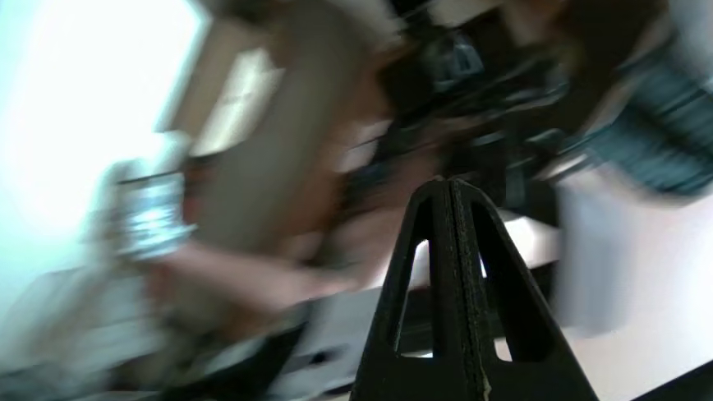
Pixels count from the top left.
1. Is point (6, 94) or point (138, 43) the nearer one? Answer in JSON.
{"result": "point (6, 94)"}
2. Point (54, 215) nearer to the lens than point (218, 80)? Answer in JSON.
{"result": true}
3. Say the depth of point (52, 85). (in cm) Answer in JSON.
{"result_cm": 80.7}
